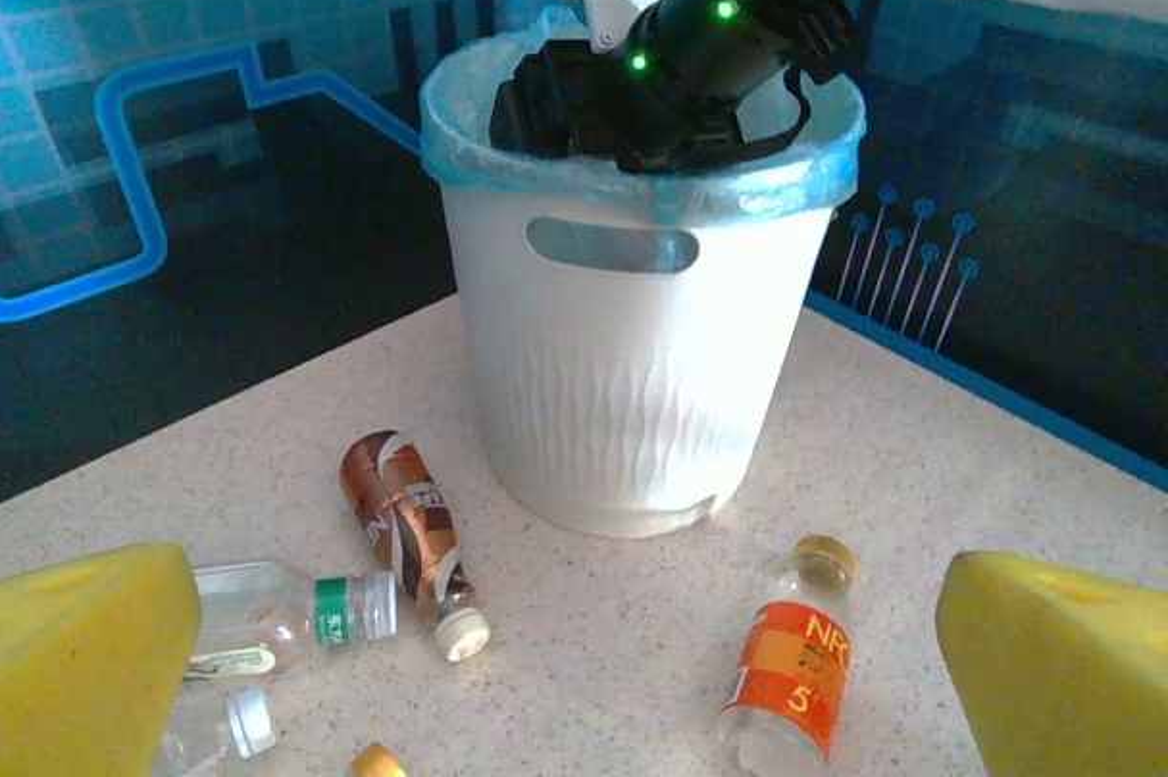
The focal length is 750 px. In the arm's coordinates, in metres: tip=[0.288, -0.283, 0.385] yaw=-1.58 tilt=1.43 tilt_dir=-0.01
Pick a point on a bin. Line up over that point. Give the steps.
Bin: at (630, 374)
Spot straight below the gripper: below the picture
Gap right in the picture ~ 0.045 m
Gap up in the picture ~ 0.302 m
Picture right, in the arm's axes = (cos(yaw), sin(yaw)) = (cos(-1.58), sin(-1.58)) = (-0.009, -1.000)
Picture up, in the arm's axes = (-sin(yaw), cos(yaw)) = (1.000, -0.009)
Move = gap right * picture right + gap up * picture up = 0.045 * (-0.009, -1.000) + 0.302 * (1.000, -0.009) = (0.302, -0.048) m
Target = tip + move = (0.288, -0.283) + (0.302, -0.048) = (0.590, -0.331) m
Length of the move = sqrt(0.302**2 + (-0.048)**2) = 0.306 m
Lined up to begin with (within 0.02 m)? 0.306 >= 0.02, so no
